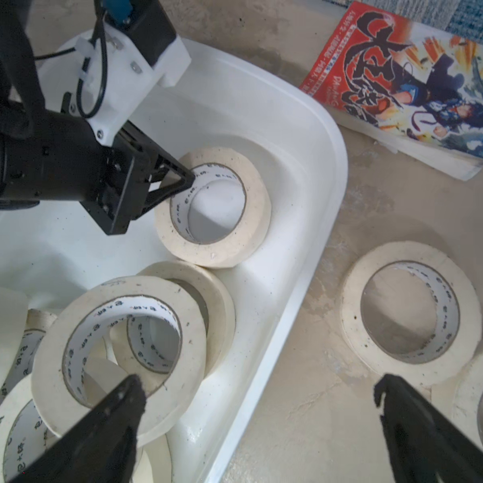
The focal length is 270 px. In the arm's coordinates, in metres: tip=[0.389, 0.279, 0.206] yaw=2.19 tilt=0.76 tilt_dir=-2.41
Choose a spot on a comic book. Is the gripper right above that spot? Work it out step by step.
Comic book: pixel (420, 79)
Where the gripper would land: (278, 360)
Gap right in the image ≈ 0.157 m
Gap up in the image ≈ 0.269 m
Image right, in the arm's axes = (cos(yaw), sin(yaw)) = (cos(2.19), sin(2.19)) = (-0.580, 0.814)
Image up, in the arm's axes = (-sin(yaw), cos(yaw)) = (-0.814, -0.580)
Move = gap right × image right + gap up × image up = 0.157 × (-0.580, 0.814) + 0.269 × (-0.814, -0.580) = (-0.310, -0.028) m
Goal = tip + move = (0.389, 0.279) + (-0.310, -0.028) = (0.079, 0.251) m
Length of the move = √((-0.310)² + (-0.028)²) = 0.311 m
Lined up (within 0.02 m)? 0.311 ≥ 0.02, so no
